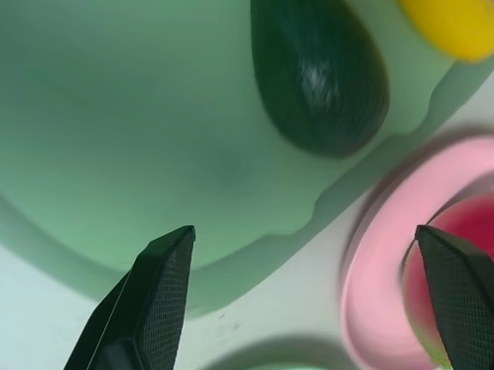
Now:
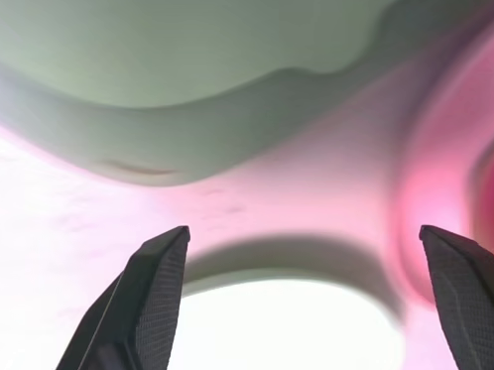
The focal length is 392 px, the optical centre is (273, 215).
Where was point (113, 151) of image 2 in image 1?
hidden
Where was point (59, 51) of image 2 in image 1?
[98, 239]
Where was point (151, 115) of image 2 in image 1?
hidden
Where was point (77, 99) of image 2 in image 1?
[108, 268]
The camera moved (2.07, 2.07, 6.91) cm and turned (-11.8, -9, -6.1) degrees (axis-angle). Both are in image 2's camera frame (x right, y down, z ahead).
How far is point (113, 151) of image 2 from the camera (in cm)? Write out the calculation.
In image 1: hidden, so can't triangulate
Depth ≈ 16.1 cm
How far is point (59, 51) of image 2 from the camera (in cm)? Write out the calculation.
In image 1: (98, 239)
Lens distortion: small
With the camera's turn undone = (98, 239) rotated by (11.8, 9, 6.1) degrees = (169, 144)
Shift in x = 169 - 59 = 110 px
Pixels from centre = 169 - 273 = -104 px
Depth = (focal length * move right - pixels from centre * move ahead) / shift = (392 * 2.07 - (-104) * 6.91) / 110 = (811.44 - (-718.64)) / 110 = 1530.08 / 110 = 13.9 cm
